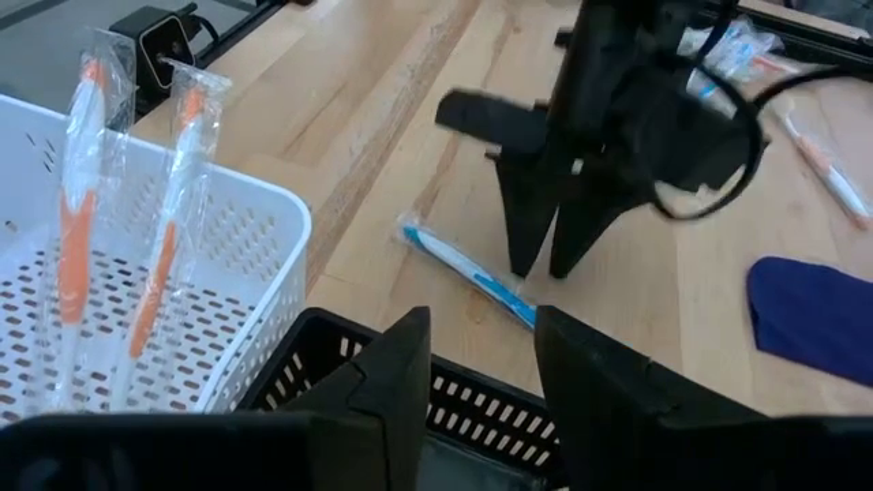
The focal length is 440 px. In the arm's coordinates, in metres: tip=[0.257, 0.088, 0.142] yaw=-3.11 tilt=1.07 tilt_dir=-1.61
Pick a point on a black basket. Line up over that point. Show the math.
Black basket: pixel (450, 396)
Where the gripper would land: (422, 468)
Offset right in the image ≈ 0.010 m
Offset up in the image ≈ 0.025 m
Image right, in the arm's axes = (cos(yaw), sin(yaw)) = (cos(-3.11), sin(-3.11)) = (-1.000, -0.032)
Image up, in the arm's axes = (-sin(yaw), cos(yaw)) = (0.032, -1.000)
Move = offset right * image right + offset up * image up = 0.010 * (-1.000, -0.032) + 0.025 * (0.032, -1.000) = (-0.009, -0.025) m
New position = tip + move = (0.257, 0.088) + (-0.009, -0.025) = (0.248, 0.063) m
Distance to move = sqrt((-0.009)^2 + (-0.025)^2) = 0.027 m
Lined up already (within 0.02 m)? 0.027 >= 0.02, so no
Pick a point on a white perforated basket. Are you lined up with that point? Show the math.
White perforated basket: pixel (259, 273)
Where the gripper would land: (422, 468)
Offset right in the image ≈ -0.097 m
Offset up in the image ≈ 0.091 m
Image right, in the arm's axes = (cos(yaw), sin(yaw)) = (cos(-3.11), sin(-3.11)) = (-1.000, -0.032)
Image up, in the arm's axes = (-sin(yaw), cos(yaw)) = (0.032, -1.000)
Move = offset right * image right + offset up * image up = -0.097 * (-1.000, -0.032) + 0.091 * (0.032, -1.000) = (0.100, -0.088) m
New position = tip + move = (0.257, 0.088) + (0.100, -0.088) = (0.357, 0.000) m
Distance to move = sqrt(0.100^2 + (-0.088)^2) = 0.133 m
Lined up (within 0.02 m)? 0.133 >= 0.02, so no
